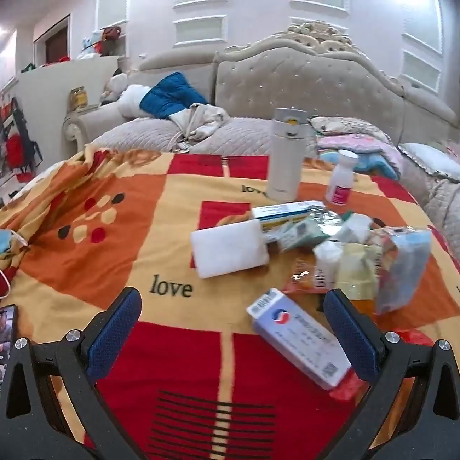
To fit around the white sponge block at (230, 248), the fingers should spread 6 cm.
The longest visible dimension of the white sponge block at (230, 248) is 9 cm.
